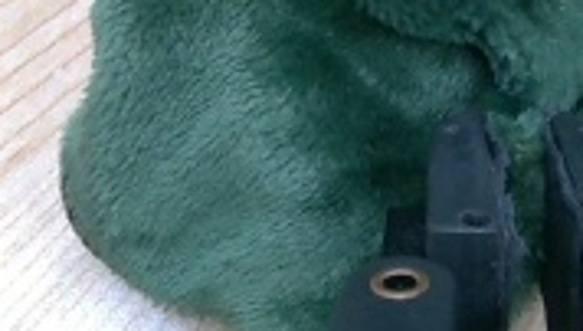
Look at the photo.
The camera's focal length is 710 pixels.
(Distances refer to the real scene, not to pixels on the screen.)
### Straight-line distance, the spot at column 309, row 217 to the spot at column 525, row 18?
0.043 m.

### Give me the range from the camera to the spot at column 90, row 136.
0.118 m.

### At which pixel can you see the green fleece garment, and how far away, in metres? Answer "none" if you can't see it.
column 404, row 34, 0.104 m

